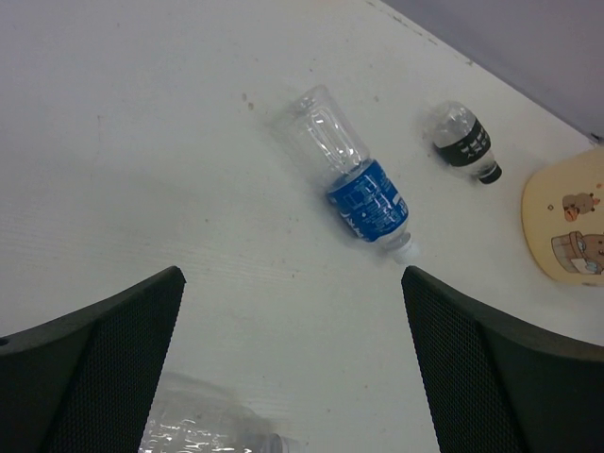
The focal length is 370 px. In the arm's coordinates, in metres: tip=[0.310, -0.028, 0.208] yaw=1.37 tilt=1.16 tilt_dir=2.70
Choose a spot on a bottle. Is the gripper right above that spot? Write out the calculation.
Bottle: pixel (460, 139)
Going straight down, the gripper lands at: (184, 309)
Offset right in the picture ≈ 0.316 m
Offset up in the picture ≈ 0.218 m
Picture right, in the arm's axes = (cos(yaw), sin(yaw)) = (cos(1.37), sin(1.37)) = (0.199, 0.980)
Picture up, in the arm's axes = (-sin(yaw), cos(yaw)) = (-0.980, 0.199)
Move = offset right × picture right + offset up × picture up = 0.316 × (0.199, 0.980) + 0.218 × (-0.980, 0.199) = (-0.151, 0.353) m
Target = tip + move = (0.310, -0.028) + (-0.151, 0.353) = (0.159, 0.325) m
Length of the move = √((-0.151)² + 0.353²) = 0.384 m
Lined up (within 0.02 m)? 0.384 ≥ 0.02, so no
